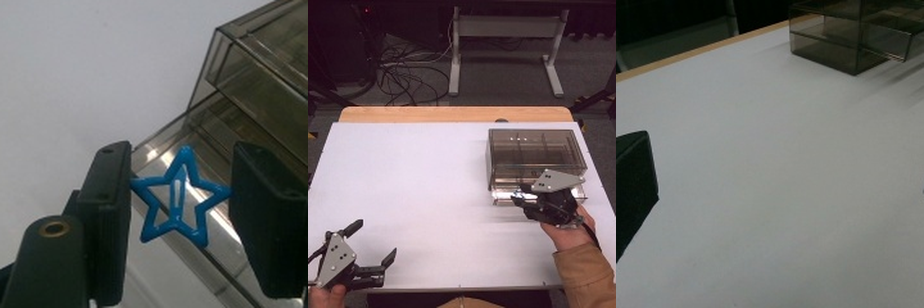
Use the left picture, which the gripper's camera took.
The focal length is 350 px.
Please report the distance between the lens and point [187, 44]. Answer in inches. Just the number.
12.2

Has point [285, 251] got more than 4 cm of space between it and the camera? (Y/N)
Y

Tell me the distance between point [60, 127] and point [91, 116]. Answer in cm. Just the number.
2.4

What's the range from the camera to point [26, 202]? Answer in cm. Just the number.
20.8

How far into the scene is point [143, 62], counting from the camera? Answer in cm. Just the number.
28.9

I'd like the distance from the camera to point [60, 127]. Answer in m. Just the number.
0.241

